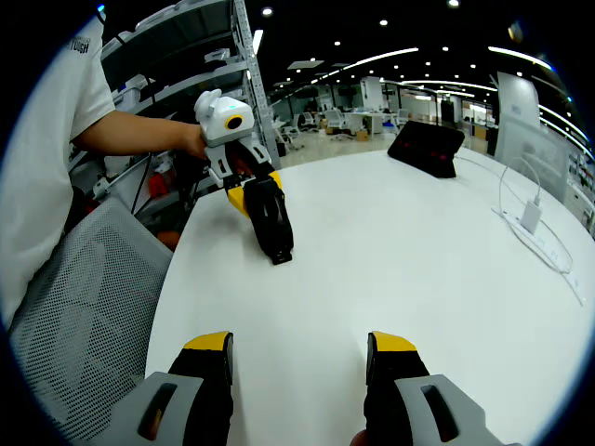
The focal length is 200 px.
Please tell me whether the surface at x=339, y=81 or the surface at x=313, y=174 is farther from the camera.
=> the surface at x=339, y=81
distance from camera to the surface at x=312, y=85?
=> 453.9 cm
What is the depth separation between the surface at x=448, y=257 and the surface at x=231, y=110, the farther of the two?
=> 3.8 cm
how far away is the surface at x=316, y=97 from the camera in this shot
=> 470.9 cm
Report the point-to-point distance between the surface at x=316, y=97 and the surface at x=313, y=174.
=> 577.9 cm
